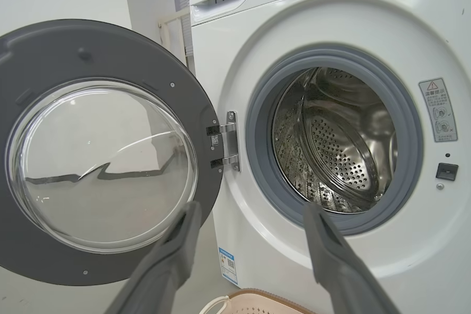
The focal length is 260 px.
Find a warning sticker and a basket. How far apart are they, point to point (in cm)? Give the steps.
Warning sticker: at (432, 87), depth: about 31.2 cm
Basket: at (254, 310), depth: about 56.9 cm
Gap in the image plane: about 46.7 cm
Depth gap = 56.9 - 31.2 = 25.7 cm
Straight-line distance = sqrt(gap in the image plane^2 + depth gap^2) = sqrt(46.7^2 + 25.7^2) = 53.3 cm
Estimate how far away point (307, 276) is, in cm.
52.6
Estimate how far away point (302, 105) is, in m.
0.719
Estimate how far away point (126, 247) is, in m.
0.470
